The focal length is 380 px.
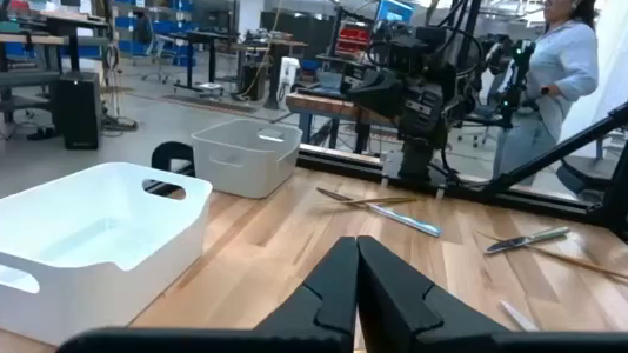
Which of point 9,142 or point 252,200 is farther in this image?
point 9,142

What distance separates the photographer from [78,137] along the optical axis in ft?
10.859

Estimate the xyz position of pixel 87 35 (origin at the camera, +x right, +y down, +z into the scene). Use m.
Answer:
(-2.404, -1.492, 4.127)

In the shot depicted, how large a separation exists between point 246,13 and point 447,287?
16.544ft

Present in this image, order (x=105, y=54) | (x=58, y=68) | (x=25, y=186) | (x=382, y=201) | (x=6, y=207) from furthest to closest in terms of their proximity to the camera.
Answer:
(x=105, y=54), (x=58, y=68), (x=25, y=186), (x=382, y=201), (x=6, y=207)

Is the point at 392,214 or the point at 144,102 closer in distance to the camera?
the point at 392,214

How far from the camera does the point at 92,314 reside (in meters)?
0.284

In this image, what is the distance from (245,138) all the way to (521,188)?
57.0 centimetres

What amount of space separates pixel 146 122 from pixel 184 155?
3906 millimetres

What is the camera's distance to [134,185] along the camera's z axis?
45.6 centimetres

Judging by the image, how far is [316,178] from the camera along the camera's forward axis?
2.436 ft

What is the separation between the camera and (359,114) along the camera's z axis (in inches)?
71.00

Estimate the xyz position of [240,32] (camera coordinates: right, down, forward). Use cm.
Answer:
(-93.8, -184.4, 495.4)

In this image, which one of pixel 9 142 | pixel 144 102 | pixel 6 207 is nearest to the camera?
pixel 6 207

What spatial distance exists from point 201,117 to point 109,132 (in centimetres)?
122.5

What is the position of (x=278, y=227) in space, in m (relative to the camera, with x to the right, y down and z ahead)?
(-0.049, 0.071, 0.528)

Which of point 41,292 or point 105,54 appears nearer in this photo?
point 41,292

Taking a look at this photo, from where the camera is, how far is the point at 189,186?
43.6 centimetres

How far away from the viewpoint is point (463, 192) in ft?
2.382

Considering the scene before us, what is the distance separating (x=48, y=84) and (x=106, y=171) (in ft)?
11.644

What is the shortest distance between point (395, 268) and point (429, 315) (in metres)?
0.020

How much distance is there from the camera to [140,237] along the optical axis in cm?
45.0

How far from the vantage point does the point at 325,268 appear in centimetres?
8.1
